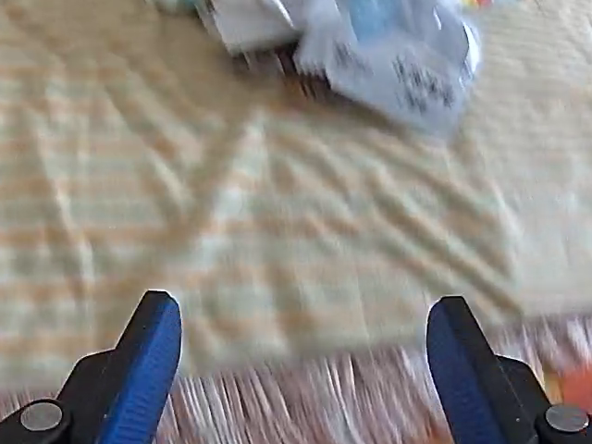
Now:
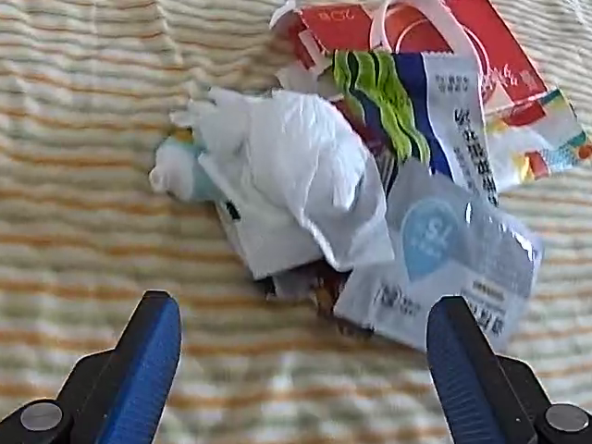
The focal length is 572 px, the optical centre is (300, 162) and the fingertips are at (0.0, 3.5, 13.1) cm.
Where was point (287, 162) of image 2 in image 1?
out of view
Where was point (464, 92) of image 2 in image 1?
out of view
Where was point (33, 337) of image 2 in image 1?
[44, 103]
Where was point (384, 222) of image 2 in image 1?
out of view
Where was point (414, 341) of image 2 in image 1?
[370, 103]
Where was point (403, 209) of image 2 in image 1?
out of view
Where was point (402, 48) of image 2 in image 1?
out of view
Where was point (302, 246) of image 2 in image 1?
[266, 20]
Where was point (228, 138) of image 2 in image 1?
out of view
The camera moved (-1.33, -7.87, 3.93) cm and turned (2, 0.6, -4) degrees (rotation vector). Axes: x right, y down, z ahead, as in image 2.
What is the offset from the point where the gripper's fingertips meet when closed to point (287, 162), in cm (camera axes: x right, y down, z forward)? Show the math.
Match in image 1: out of view, so can't triangulate
Estimated depth ≈ 18.1 cm
Right of the camera = (x - centre x) * depth / focal length = (287 - 300) * 18.1 / 572 = -0.4 cm
Down from the camera = (y - centre y) * depth / focal length = (162 - 162) * 18.1 / 572 = 0.0 cm
From the fingertips = (right, down, depth) - fingertips = (-0.4, 0.0, 18.1) - (0.0, 3.5, 13.1) = (-0.4, -3.5, 5.0) cm
Is that point where the fingertips would close? no
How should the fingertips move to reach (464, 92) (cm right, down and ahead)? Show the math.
Match in image 1: out of view, so can't triangulate
Estimated depth ≈ 23.3 cm
Right of the camera ≈ 6.9 cm
Down from the camera ≈ -3.0 cm
From the fingertips = (right, down, depth) - fingertips = (6.9, -3.0, 23.3) - (0.0, 3.5, 13.1) = (6.9, -6.5, 10.2) cm
Is that point where the fingertips would close? no
